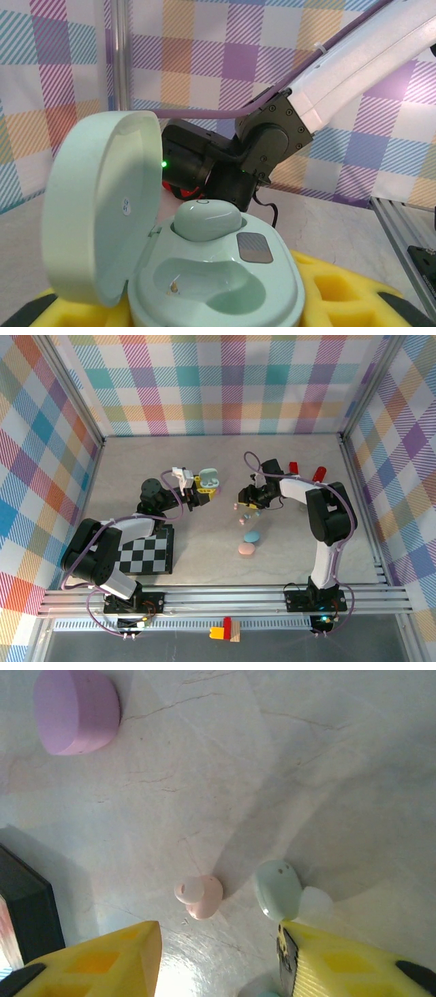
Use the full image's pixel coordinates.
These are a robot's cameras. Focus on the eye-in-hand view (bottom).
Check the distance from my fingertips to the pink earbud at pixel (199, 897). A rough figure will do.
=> 1 inch
